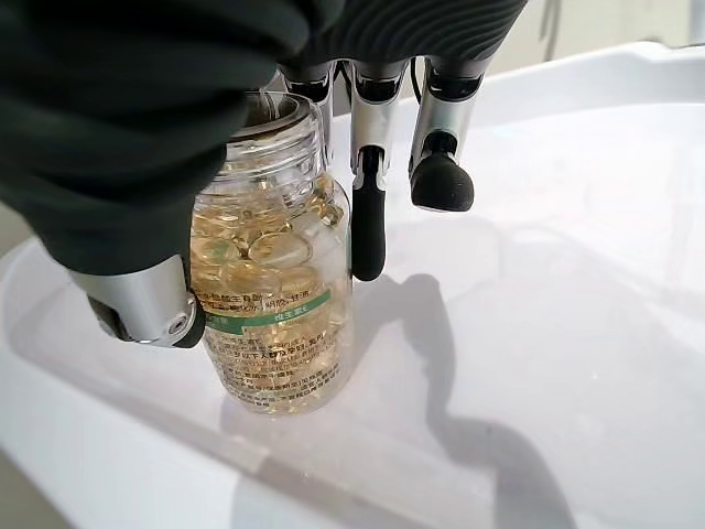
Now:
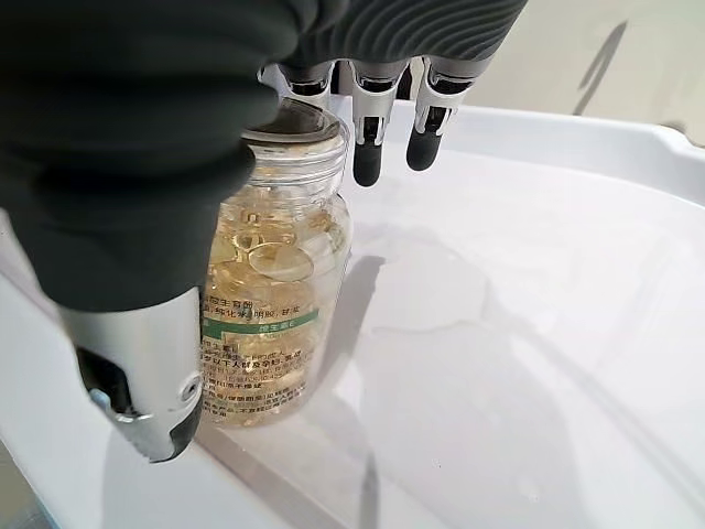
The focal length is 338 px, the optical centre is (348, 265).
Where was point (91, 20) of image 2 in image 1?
on the gripper
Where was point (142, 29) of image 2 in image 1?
on the gripper
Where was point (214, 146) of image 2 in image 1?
on the gripper
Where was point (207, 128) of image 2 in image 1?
on the gripper
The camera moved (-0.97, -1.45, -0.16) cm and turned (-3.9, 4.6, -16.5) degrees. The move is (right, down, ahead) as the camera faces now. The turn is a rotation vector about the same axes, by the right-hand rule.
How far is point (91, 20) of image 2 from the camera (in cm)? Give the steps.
In image 1: it moves with the camera, so can't triangulate
Estimated depth ≈ 3.5 cm
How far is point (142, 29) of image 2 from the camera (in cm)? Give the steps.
In image 1: it moves with the camera, so can't triangulate
Estimated depth ≈ 3.7 cm
